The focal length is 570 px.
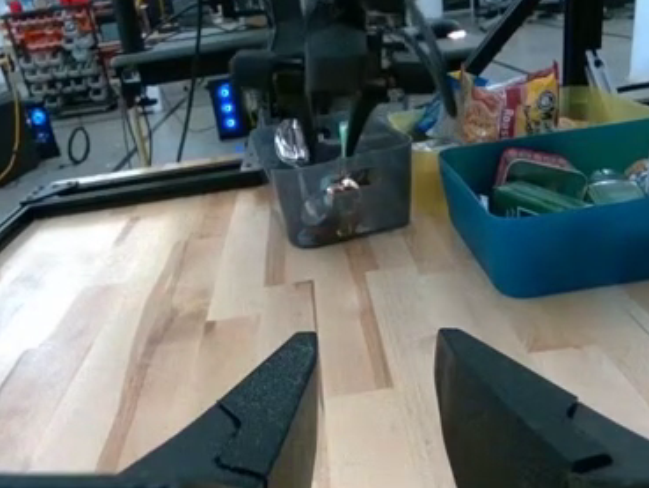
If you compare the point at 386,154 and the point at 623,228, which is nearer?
the point at 623,228

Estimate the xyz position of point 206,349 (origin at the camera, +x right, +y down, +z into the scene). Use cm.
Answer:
(-8.6, 7.7, 41.4)

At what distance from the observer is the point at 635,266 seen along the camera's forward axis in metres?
0.41

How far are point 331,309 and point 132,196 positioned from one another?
42.0 cm

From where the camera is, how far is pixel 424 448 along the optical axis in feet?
0.98

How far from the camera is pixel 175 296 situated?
49.7 cm

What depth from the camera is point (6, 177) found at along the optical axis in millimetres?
4154

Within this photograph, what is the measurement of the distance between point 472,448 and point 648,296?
1.218 ft

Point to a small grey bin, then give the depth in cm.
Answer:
(329, 212), 53.2 cm

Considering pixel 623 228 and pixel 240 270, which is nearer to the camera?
pixel 623 228

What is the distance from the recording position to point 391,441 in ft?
1.01

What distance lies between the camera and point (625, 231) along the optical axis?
38.8cm

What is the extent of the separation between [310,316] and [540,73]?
348mm

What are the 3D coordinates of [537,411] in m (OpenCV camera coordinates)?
(0.027, 0.021, 0.072)

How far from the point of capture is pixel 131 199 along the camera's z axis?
0.75 metres

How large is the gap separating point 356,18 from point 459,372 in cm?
43.0

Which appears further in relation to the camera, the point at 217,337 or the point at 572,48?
the point at 572,48

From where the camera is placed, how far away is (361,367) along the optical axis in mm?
371
